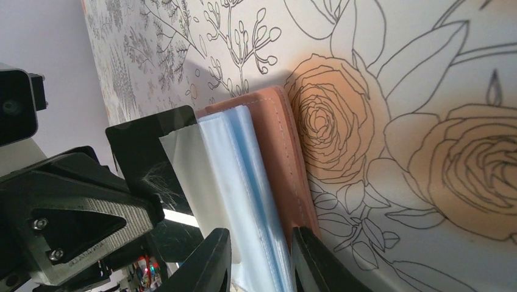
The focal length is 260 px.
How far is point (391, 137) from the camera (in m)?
0.06
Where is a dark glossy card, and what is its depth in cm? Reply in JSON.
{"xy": [133, 136], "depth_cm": 13.5}
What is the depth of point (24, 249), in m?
0.14
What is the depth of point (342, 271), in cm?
6.1
